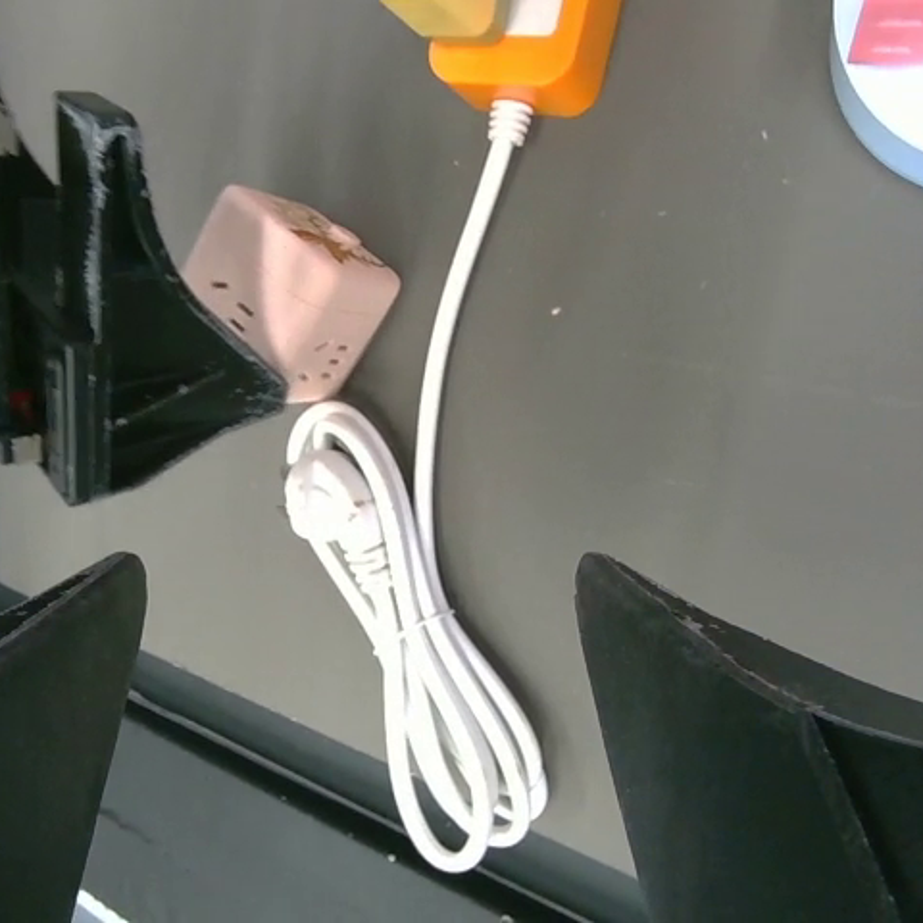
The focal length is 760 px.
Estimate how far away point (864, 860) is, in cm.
6.3
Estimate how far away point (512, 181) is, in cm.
26.3
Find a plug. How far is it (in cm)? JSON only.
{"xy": [287, 279], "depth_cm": 24.9}
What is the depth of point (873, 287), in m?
0.21
